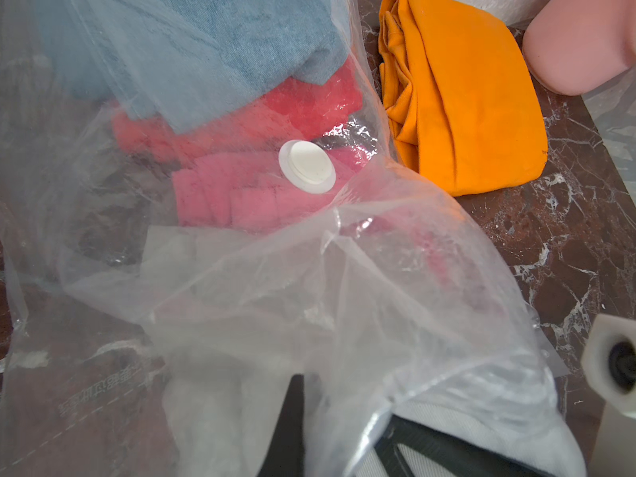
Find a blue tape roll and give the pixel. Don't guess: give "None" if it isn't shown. None
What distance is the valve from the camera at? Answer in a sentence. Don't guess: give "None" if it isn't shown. The valve sits 9 inches from the camera.
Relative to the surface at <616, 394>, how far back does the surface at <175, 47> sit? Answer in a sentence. The surface at <175, 47> sits deeper in the scene than the surface at <616, 394>, by 4 inches.
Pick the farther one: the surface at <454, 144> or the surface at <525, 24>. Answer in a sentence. Comparing the surface at <454, 144> with the surface at <525, 24>, the object at greater depth is the surface at <525, 24>.
